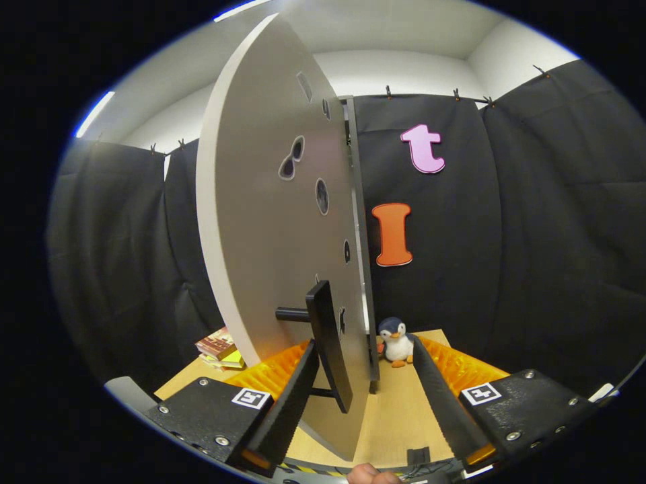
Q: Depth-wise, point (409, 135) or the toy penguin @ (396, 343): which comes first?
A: the toy penguin @ (396, 343)
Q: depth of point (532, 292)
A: 62.8cm
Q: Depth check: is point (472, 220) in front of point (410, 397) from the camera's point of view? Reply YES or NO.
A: NO
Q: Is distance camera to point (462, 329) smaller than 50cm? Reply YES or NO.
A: NO
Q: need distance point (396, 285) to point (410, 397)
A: 58.0cm
